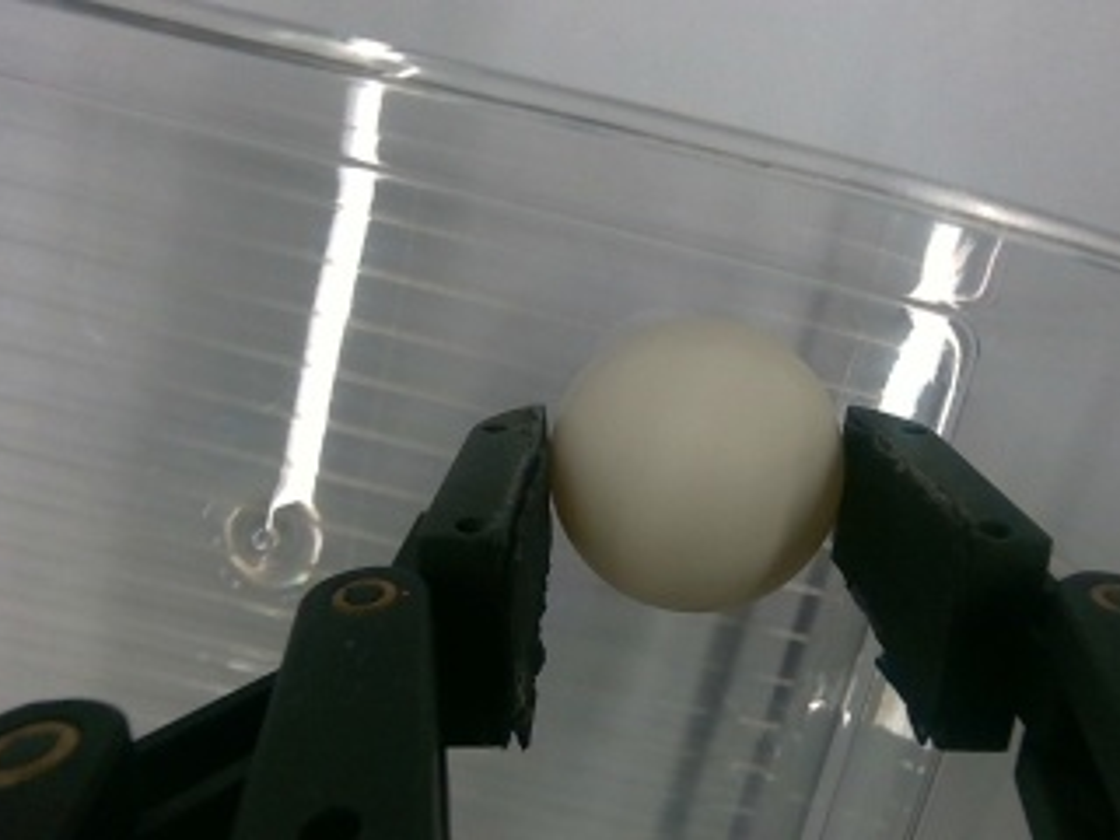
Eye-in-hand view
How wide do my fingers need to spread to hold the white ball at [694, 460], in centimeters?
3.5 centimeters
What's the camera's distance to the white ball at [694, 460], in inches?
3.3 inches
